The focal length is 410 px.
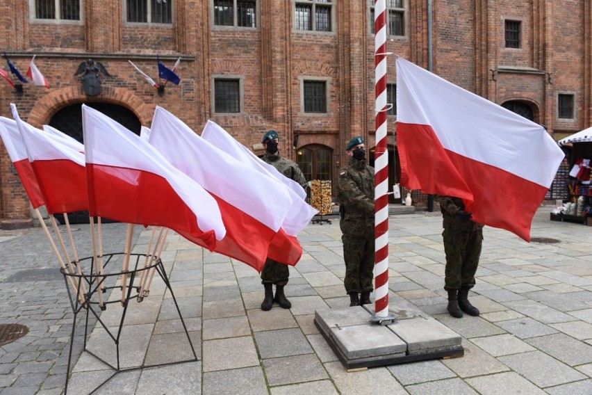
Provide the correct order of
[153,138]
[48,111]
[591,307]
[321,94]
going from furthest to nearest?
[321,94]
[48,111]
[591,307]
[153,138]

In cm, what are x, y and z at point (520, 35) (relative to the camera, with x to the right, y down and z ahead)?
(983, -710, 1808)

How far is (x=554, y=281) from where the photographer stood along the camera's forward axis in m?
6.25

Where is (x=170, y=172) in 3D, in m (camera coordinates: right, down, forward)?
(-1.02, -0.20, 3.35)

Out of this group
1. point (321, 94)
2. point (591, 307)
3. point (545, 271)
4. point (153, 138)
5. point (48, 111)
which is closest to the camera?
point (153, 138)

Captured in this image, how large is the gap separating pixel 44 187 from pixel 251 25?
13472 mm

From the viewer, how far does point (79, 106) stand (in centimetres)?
1417

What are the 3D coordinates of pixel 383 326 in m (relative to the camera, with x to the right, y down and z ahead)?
(0.86, 1.27, 4.06)

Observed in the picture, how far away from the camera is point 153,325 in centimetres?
468

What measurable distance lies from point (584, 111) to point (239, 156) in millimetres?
19993

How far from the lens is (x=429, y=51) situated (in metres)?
16.3

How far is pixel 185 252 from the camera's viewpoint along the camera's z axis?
29.3 feet

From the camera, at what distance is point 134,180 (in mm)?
3309

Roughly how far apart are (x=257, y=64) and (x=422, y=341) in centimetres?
1336

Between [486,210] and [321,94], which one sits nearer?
[486,210]

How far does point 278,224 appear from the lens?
3.93m

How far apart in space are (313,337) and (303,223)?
46.3 inches

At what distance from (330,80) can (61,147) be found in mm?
13352

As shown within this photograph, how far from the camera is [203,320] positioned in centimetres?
482

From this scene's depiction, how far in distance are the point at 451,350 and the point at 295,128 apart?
12.5 meters

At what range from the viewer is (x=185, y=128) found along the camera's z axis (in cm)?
392

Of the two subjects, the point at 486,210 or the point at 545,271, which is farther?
the point at 545,271
